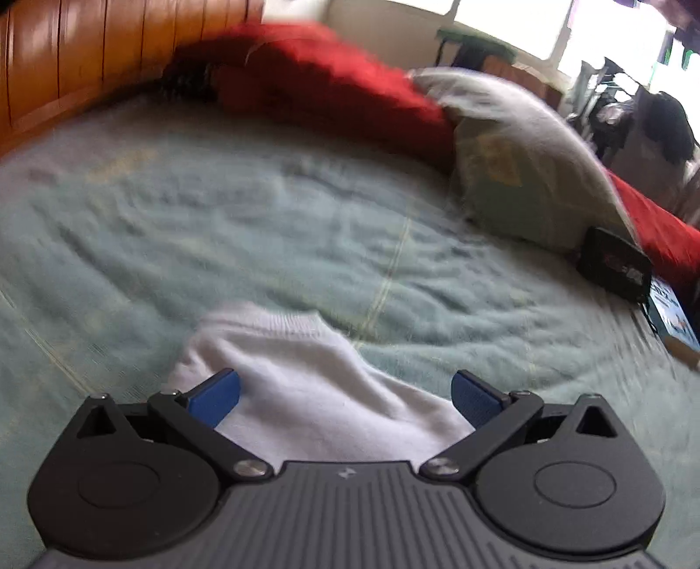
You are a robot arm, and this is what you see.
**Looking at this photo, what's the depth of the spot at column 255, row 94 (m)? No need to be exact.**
0.53 m

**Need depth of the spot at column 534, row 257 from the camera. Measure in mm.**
431 mm

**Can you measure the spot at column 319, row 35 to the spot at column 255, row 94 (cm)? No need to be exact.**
32 cm

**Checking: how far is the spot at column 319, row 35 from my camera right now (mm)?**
643 mm

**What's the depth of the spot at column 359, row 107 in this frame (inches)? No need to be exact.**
21 in

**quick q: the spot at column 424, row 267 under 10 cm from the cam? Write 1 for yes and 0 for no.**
0

